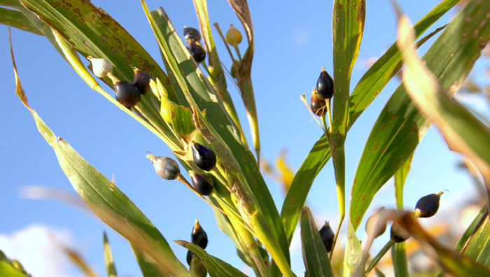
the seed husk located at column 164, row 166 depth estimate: 20.3 centimeters
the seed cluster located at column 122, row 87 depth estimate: 20.1 centimeters
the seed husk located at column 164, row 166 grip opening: 0.7 centimeters
